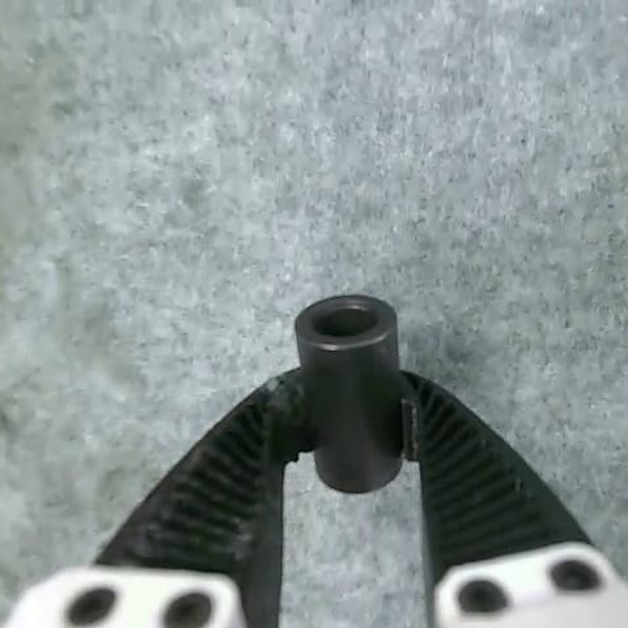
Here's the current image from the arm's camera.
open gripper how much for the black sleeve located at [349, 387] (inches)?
0.8
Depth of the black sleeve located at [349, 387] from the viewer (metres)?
0.110
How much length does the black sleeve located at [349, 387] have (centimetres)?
4.1
